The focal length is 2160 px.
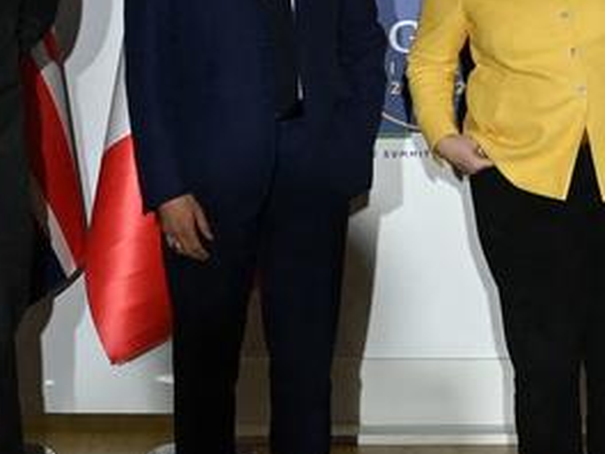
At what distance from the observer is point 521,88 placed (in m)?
3.97

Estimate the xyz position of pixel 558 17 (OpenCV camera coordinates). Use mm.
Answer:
(468, -385, 3939)

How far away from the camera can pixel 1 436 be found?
160 inches

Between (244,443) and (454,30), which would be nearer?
(454,30)

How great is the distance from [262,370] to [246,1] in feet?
5.58

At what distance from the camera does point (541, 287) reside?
4.06 meters

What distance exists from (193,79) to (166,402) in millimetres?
1680

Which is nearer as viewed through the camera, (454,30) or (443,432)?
(454,30)

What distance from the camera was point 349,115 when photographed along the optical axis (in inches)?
158

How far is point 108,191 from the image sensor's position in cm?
507

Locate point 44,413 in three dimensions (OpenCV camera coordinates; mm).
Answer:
(-648, 470, 5564)

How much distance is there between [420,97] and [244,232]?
0.43 m

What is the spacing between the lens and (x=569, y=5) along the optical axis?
394 centimetres

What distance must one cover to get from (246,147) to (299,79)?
0.16 metres

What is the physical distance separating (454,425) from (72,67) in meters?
1.29

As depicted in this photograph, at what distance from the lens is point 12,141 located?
13.1 feet

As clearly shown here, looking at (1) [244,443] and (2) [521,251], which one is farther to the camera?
(1) [244,443]

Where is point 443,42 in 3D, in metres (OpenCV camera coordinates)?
(0.27, -0.35, 4.08)

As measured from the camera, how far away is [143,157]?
12.9 feet

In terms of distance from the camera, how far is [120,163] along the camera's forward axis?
5.04 meters

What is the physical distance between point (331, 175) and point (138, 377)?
5.38ft
